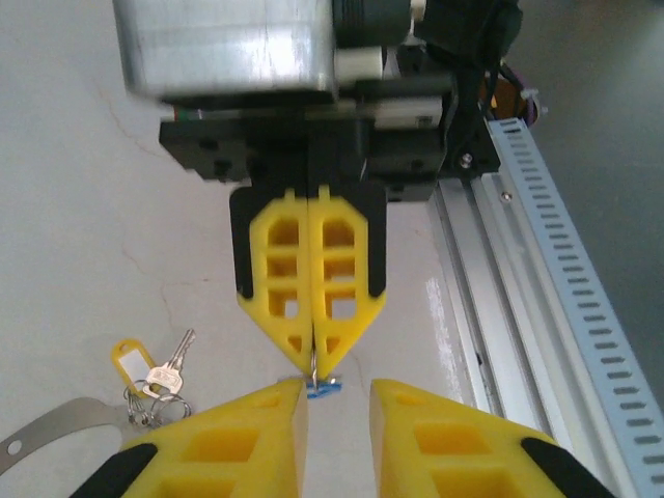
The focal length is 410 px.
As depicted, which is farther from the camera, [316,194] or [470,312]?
[470,312]

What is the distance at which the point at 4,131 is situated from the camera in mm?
409

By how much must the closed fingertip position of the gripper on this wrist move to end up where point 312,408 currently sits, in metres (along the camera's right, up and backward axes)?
(-0.015, -0.075, -0.186)

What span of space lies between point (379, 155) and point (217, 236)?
0.749 feet

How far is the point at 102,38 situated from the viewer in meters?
0.49

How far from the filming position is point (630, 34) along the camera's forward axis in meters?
0.52

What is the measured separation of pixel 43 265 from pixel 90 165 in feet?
0.36

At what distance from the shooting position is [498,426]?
2.66 inches

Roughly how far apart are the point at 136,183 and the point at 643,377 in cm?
44.6

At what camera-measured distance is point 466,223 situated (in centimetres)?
36.4

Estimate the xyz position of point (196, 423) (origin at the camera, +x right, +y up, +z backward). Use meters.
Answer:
(-0.024, -0.031, -0.071)

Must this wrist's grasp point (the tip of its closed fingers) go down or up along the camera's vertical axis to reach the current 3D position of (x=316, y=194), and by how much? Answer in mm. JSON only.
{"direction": "up", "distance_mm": 53}

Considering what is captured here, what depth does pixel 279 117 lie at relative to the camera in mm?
136

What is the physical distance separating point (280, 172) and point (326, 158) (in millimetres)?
17

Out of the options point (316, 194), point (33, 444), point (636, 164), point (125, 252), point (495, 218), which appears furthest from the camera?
point (636, 164)

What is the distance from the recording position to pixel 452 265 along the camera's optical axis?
343mm

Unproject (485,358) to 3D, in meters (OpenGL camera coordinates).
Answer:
(0.114, -0.082, -0.303)

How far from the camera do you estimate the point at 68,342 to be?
0.30 metres

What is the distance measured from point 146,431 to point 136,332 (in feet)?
0.24

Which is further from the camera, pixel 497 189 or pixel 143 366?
pixel 497 189

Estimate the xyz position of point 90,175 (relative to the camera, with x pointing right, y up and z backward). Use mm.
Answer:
(-228, 69, -382)

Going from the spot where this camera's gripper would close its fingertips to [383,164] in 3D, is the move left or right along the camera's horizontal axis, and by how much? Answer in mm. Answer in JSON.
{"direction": "right", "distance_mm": 18}

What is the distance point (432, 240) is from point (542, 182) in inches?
5.23

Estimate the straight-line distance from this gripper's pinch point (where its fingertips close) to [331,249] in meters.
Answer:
0.06

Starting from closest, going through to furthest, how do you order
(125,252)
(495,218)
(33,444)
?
(33,444) < (125,252) < (495,218)

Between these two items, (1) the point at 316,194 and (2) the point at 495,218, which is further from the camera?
(2) the point at 495,218

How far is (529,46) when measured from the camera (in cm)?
50.2
